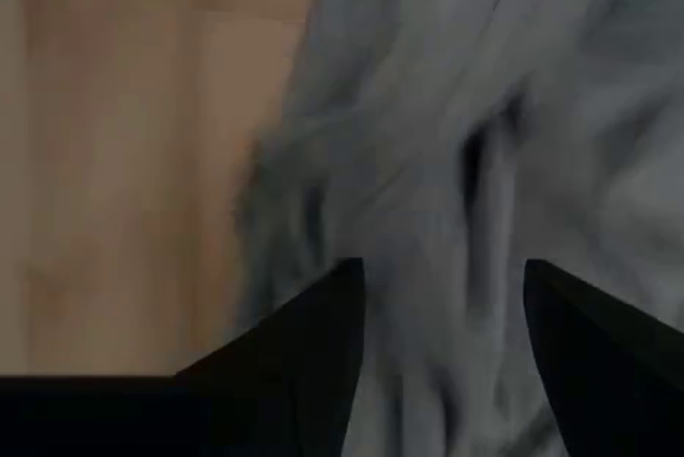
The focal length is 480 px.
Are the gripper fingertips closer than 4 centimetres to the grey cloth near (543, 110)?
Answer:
no
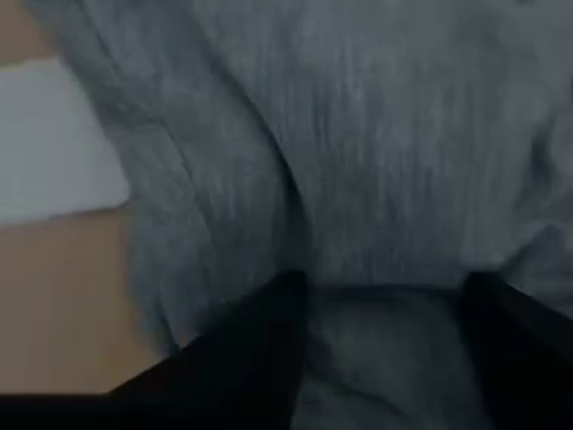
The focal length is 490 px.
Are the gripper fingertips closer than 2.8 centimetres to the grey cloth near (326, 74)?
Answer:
no
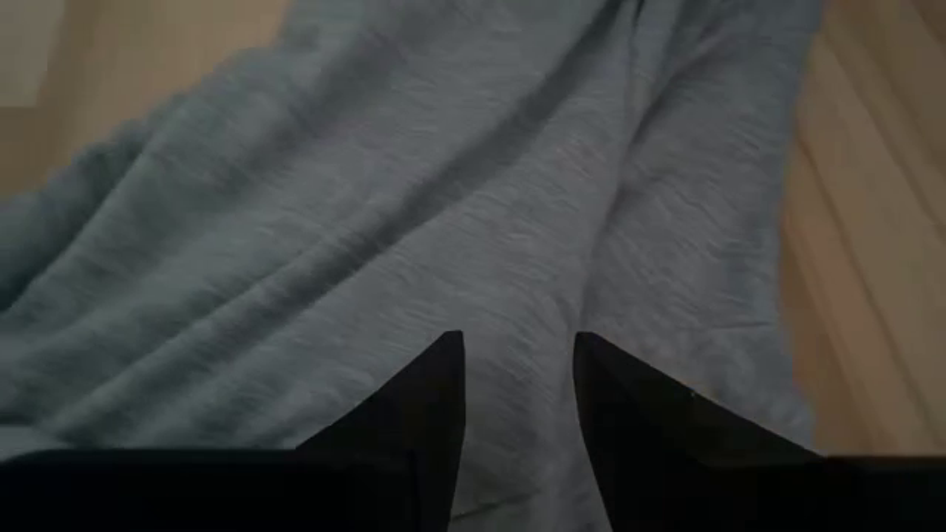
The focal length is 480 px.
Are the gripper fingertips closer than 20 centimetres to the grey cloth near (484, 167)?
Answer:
yes
